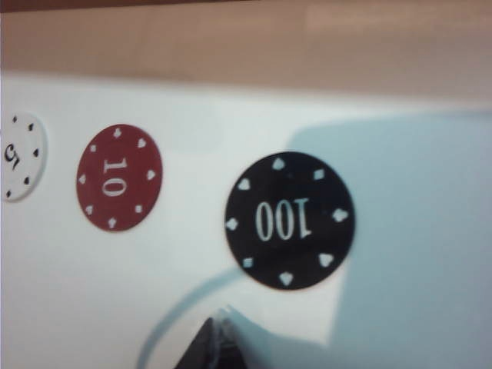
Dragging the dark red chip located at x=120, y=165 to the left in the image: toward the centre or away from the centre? Away from the centre.
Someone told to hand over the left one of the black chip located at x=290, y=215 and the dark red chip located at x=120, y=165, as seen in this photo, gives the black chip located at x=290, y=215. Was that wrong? Yes.
